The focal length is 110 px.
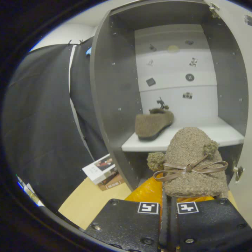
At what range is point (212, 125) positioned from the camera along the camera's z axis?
1.118ft

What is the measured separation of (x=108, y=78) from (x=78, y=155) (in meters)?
0.881

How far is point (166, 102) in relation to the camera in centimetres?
49.0

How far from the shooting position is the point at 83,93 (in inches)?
37.87

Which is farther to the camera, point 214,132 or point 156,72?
point 156,72

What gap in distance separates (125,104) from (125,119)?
61mm

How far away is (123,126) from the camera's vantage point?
0.370m

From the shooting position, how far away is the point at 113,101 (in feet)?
1.075

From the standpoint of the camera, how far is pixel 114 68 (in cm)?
32.0

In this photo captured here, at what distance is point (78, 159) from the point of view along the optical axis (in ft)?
3.092

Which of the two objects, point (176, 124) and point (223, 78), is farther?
point (176, 124)

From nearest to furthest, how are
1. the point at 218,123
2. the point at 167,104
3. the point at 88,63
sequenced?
the point at 218,123, the point at 167,104, the point at 88,63

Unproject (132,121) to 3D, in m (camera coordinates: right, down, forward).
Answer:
(0.024, -0.019, 0.436)

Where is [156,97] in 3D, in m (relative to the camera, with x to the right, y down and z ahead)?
(0.134, -0.154, 0.500)

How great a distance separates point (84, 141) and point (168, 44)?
3.469 ft

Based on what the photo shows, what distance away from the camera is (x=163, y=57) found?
42.3cm

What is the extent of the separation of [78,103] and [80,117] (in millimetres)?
153
